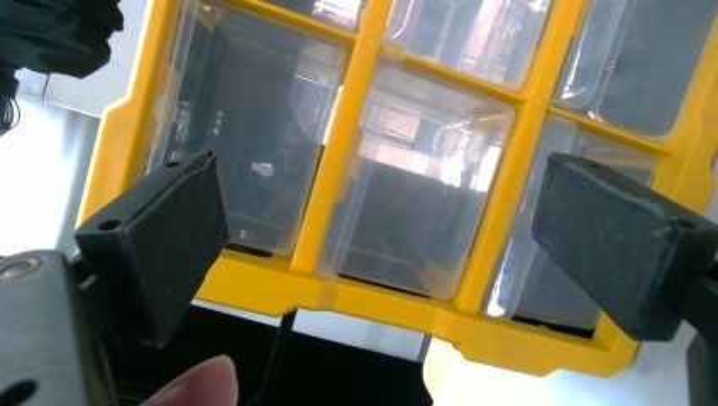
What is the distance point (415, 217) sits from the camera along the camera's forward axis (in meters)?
0.197

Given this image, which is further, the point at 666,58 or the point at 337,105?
the point at 666,58

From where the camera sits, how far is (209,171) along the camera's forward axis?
0.089 m

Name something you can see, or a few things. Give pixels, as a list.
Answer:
- clear drawers (414, 186)

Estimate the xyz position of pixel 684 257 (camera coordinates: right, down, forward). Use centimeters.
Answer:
(5.7, 1.0, 6.3)

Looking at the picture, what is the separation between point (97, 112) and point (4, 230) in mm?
653

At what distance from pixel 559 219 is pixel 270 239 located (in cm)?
13.8

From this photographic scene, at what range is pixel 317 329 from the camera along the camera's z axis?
125.2cm

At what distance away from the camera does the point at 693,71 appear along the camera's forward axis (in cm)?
20.8

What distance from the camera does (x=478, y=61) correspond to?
19.2 cm

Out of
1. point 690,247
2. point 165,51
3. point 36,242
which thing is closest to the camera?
point 690,247

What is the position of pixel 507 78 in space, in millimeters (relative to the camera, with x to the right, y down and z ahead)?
(79, -66, 195)

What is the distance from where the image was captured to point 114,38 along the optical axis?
1.720 m

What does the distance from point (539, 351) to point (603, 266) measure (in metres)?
0.153

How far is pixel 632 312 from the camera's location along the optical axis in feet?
0.232

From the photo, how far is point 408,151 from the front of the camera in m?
0.192

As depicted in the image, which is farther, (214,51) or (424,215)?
(424,215)

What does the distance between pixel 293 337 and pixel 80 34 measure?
1.325 m
